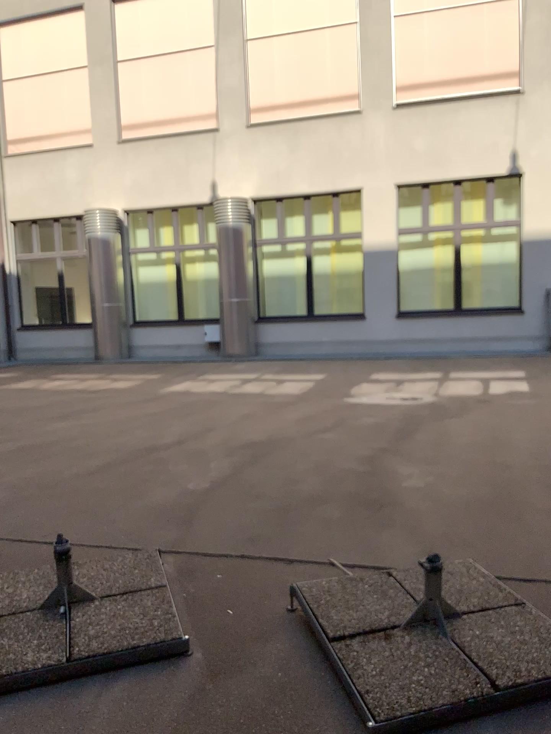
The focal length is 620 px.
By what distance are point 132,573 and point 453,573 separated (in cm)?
139

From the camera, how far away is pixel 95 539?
342cm

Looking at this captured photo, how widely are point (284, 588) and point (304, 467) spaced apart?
2074 millimetres

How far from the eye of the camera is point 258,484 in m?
4.39

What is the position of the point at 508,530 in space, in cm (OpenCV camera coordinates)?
(125, 89, 334)

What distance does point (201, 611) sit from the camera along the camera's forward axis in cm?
258

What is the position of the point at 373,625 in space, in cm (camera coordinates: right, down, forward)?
(35, 96, 228)

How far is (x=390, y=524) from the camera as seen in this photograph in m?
3.47

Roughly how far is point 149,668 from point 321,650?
63cm

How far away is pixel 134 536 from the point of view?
136 inches

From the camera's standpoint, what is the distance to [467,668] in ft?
6.66

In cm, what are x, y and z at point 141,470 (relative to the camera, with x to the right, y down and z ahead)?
(-105, 82, 480)

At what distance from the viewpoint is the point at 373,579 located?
260 centimetres

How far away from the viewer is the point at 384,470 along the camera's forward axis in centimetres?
462

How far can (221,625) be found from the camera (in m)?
2.47

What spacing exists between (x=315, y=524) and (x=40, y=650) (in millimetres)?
1680
